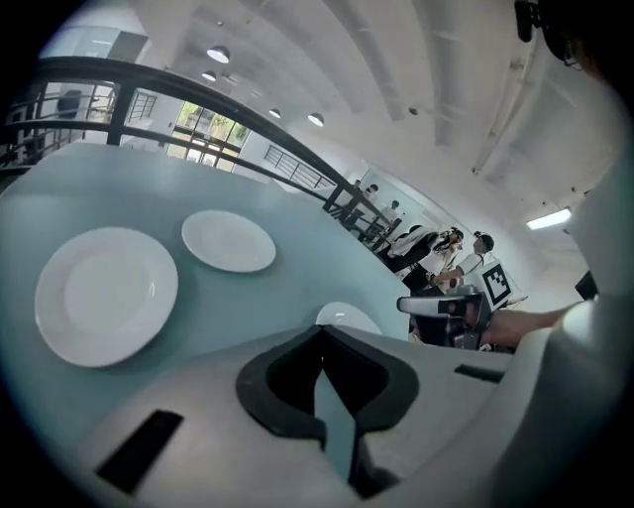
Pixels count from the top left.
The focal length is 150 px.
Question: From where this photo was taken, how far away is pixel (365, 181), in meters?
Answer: Close to 5.558 meters.

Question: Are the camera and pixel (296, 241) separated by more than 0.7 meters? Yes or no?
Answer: no

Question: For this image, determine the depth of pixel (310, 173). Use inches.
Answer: 209.2 inches.

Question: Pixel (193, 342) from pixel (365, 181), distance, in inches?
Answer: approx 255.9 inches

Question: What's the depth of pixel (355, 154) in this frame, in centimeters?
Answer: About 431.8 centimeters from the camera.

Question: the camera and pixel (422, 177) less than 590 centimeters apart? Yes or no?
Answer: yes

